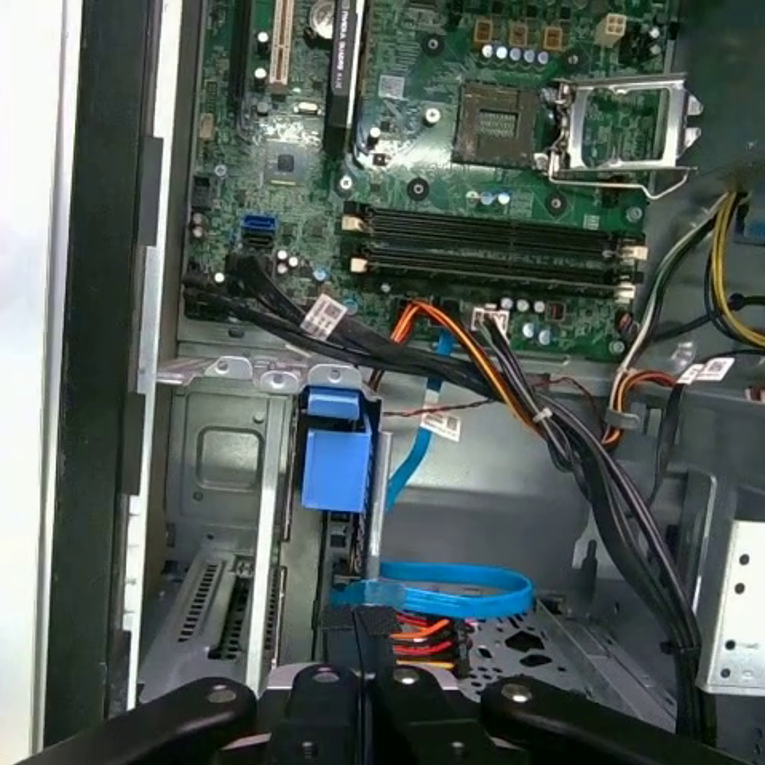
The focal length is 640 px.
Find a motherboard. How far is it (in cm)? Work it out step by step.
Position in the image: (376, 136)
Opposite edges: (195, 144), (618, 179)
Apparent size = sqrt((618 - 195)^2 + (179 - 144)^2) = 424 px
Real size: about 22.6 cm
Depth = focal length * real size / apparent size = 640 * 22.6 / 424 = 34.1 cm
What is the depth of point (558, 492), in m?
0.375
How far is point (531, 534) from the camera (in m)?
0.377
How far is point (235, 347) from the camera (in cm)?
35.5
